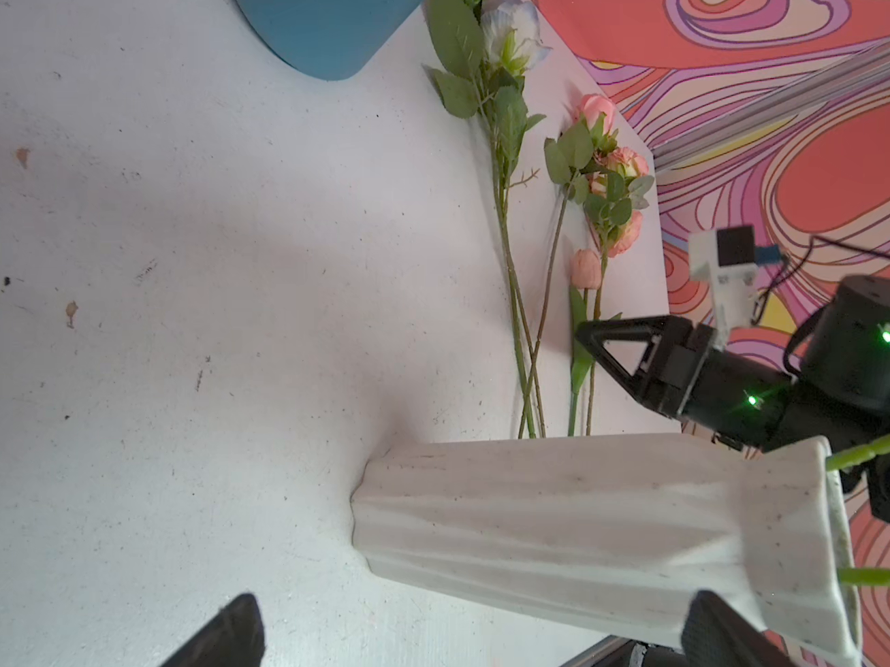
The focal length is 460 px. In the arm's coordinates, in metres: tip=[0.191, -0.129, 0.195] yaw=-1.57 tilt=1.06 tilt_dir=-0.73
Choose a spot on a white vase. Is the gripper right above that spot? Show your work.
White vase: at (560, 517)
Where the gripper would land: (170, 545)
Offset right in the image ≈ 0.092 m
Offset up in the image ≈ 0.012 m
Image right, in the arm's axes = (cos(yaw), sin(yaw)) = (cos(-1.57), sin(-1.57)) = (0.001, -1.000)
Image up, in the arm's axes = (-sin(yaw), cos(yaw)) = (1.000, 0.001)
Move = offset right × image right + offset up × image up = 0.092 × (0.001, -1.000) + 0.012 × (1.000, 0.001) = (0.012, -0.092) m
Goal = tip + move = (0.191, -0.129) + (0.012, -0.092) = (0.203, -0.221) m
Distance to move = √(0.012² + (-0.092)²) = 0.093 m
Lined up (within 0.02 m)? 0.093 ≥ 0.02, so no
